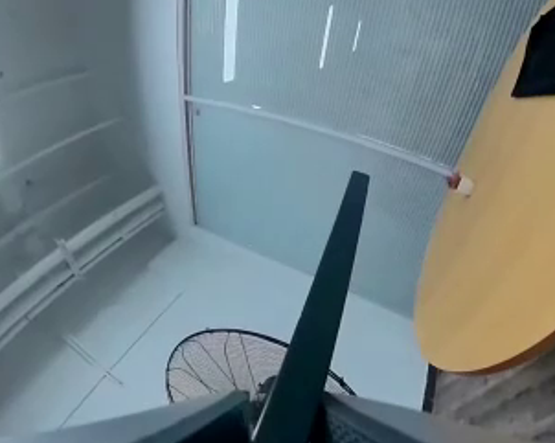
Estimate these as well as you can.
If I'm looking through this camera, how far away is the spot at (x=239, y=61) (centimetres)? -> About 157.9 centimetres.
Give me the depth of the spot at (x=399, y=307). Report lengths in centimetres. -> About 196.9 centimetres.
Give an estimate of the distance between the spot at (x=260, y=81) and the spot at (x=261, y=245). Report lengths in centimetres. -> About 125.8 centimetres.
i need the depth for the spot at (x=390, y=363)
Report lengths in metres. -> About 1.758 metres.
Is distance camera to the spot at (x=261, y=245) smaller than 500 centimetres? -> Yep.
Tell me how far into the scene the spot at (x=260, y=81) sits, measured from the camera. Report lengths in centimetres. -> About 159.3 centimetres.
